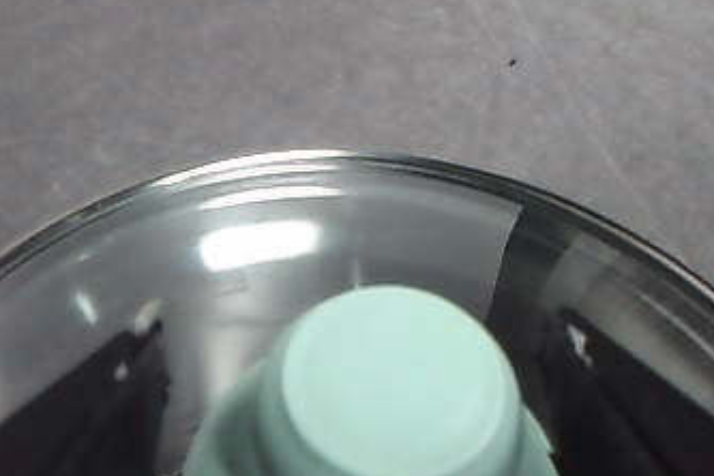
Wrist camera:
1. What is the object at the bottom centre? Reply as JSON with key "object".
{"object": "mint green knob"}
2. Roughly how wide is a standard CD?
About 12 cm
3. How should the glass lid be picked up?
Grip it firmly by its knob and lift it straight up, taking care not to knock the glass.
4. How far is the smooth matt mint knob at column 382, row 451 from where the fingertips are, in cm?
2.2 centimetres
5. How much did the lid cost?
I can't tell the lid's price from a photo.
